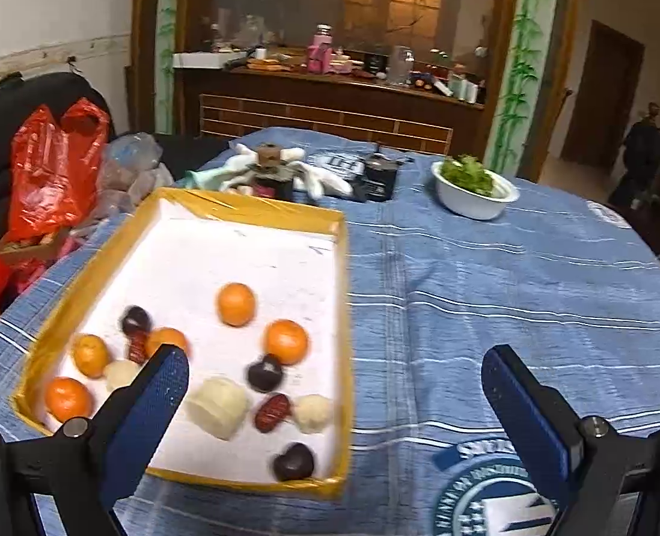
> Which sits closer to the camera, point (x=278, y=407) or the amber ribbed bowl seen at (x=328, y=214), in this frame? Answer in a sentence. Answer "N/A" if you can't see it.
N/A
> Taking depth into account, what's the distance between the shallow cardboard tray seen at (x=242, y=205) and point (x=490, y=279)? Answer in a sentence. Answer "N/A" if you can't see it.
As the crow flies, the shallow cardboard tray seen at (x=242, y=205) to point (x=490, y=279) is 12.2 inches.
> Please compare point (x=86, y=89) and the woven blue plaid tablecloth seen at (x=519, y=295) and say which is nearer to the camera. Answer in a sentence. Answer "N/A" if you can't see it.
Weighing point (x=86, y=89) against the woven blue plaid tablecloth seen at (x=519, y=295) for camera distance, the nearer is the woven blue plaid tablecloth seen at (x=519, y=295).
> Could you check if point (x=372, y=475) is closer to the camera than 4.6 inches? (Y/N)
N
